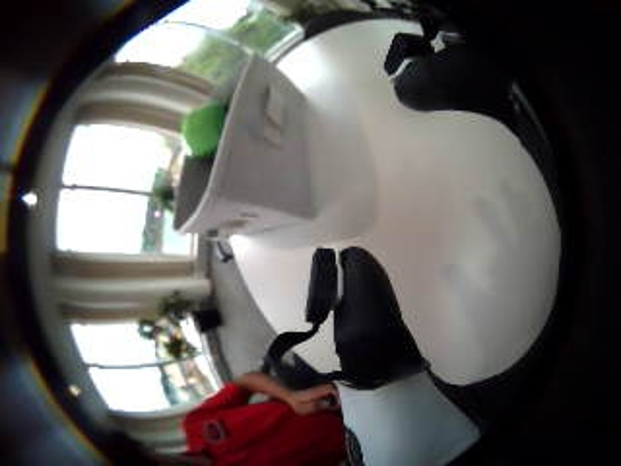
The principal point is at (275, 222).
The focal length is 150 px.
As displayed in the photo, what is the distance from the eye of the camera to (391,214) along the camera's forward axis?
0.14 meters

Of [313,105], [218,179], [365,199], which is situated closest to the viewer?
[218,179]

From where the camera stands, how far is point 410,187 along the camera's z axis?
128 millimetres

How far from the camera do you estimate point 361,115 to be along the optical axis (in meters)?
0.17

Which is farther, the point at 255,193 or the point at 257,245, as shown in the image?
the point at 257,245

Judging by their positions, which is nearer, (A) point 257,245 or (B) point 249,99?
(B) point 249,99

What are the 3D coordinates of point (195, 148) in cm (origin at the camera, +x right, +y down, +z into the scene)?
(-15.8, -14.7, 25.1)

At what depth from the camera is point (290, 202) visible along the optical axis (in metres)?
0.18

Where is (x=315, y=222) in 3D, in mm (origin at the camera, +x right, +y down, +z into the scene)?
(57, -2, 212)

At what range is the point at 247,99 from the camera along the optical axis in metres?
0.14

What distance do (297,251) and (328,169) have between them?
13.1cm

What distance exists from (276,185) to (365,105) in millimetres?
191

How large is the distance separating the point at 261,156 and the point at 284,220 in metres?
0.10

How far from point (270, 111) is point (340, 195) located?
5.66 inches

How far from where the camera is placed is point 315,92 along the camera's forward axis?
23.5cm

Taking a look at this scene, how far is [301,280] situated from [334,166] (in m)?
0.18

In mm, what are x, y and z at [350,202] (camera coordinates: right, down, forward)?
(95, -26, 180)

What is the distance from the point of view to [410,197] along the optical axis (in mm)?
128

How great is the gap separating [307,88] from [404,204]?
311mm

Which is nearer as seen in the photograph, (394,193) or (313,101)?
(394,193)

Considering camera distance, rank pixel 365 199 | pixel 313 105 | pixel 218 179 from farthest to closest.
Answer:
pixel 313 105, pixel 365 199, pixel 218 179

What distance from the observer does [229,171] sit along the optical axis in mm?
126

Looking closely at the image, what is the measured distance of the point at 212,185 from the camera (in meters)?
0.11
